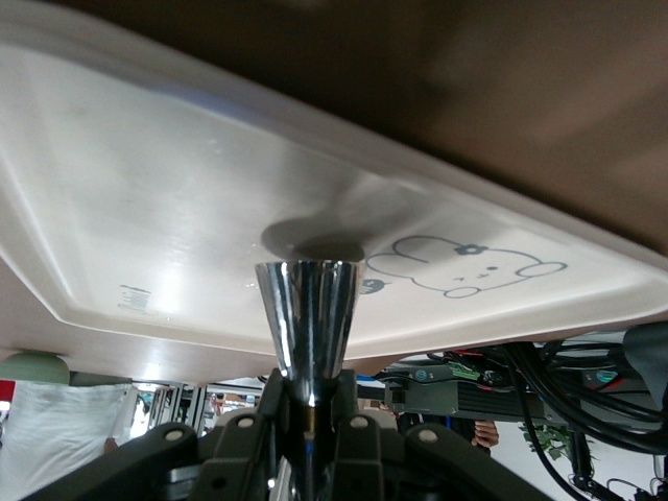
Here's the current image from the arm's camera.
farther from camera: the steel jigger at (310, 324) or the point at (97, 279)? the point at (97, 279)
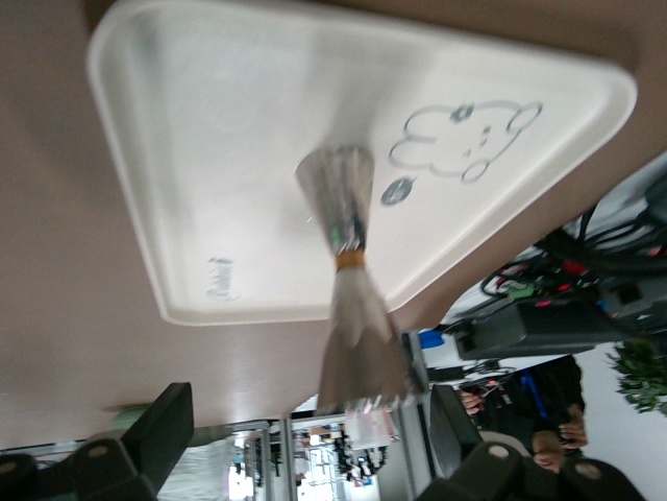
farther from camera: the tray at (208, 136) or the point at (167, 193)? the point at (167, 193)
